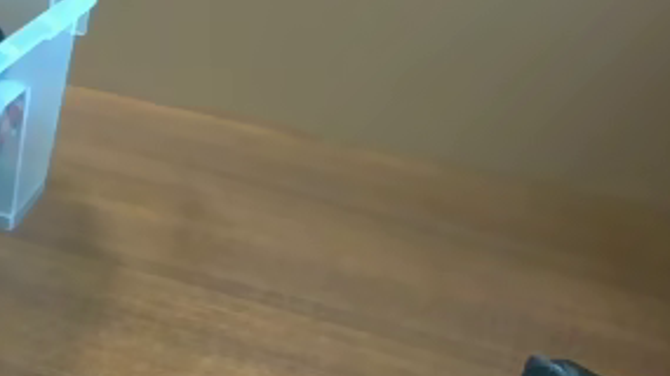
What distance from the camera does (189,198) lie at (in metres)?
0.51

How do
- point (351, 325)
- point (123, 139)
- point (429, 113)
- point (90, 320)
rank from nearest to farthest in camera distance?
point (90, 320)
point (351, 325)
point (123, 139)
point (429, 113)

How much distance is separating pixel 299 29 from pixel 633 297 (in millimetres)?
286

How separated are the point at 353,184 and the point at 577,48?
0.19m

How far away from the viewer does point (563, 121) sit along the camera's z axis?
0.62m

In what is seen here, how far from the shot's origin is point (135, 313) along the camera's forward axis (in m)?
0.40

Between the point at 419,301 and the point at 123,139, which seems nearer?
the point at 419,301

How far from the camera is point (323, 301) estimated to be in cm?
44.8

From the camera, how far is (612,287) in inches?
21.50

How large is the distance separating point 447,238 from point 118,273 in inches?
9.15

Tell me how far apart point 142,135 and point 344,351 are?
0.805 feet

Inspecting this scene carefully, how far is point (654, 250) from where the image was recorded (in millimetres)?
605

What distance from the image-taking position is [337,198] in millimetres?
558

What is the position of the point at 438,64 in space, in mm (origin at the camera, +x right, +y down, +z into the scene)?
(75, -94, 599)

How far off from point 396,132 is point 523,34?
119 mm

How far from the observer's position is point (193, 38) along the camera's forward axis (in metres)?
0.59

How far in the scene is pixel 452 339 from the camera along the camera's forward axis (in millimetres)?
451

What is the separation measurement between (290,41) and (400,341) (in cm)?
25.8

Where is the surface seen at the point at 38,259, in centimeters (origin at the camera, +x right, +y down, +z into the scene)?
(-16.4, 4.1, 40.8)

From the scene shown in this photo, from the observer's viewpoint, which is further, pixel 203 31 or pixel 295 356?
pixel 203 31

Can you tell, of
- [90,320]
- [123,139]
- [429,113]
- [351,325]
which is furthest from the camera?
[429,113]

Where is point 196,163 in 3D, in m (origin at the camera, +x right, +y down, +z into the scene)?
(-0.101, -0.018, 0.552)

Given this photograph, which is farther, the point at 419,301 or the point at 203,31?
the point at 203,31
